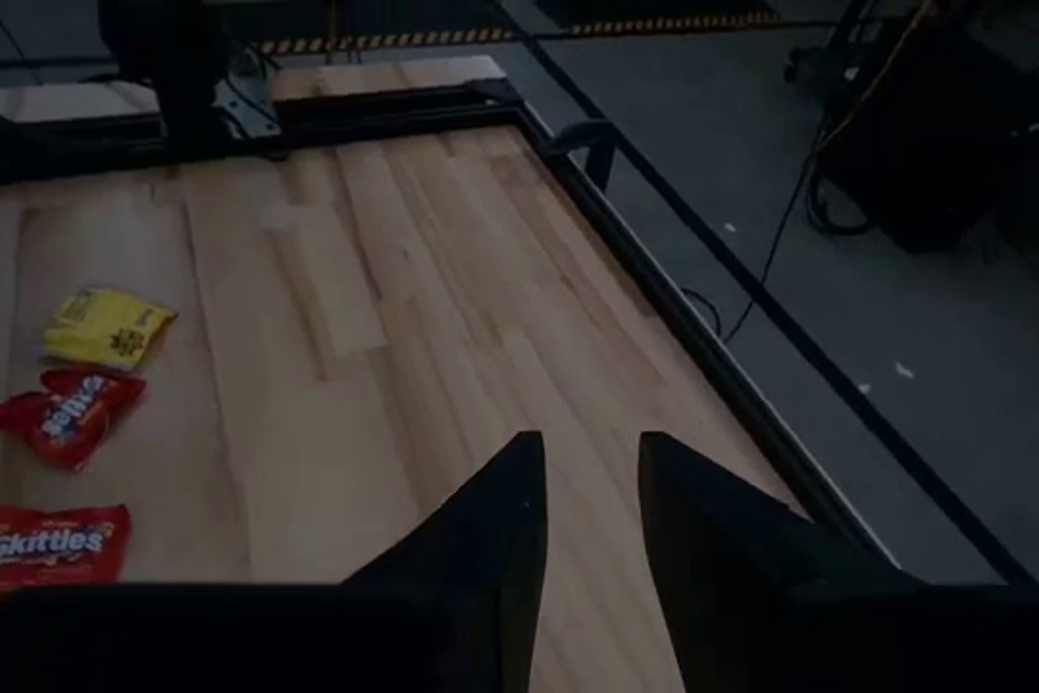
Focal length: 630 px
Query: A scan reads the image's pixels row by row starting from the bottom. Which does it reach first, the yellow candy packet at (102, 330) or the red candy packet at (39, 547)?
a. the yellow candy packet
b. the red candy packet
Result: b. the red candy packet
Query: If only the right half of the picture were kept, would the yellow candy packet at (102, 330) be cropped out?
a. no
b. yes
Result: b. yes
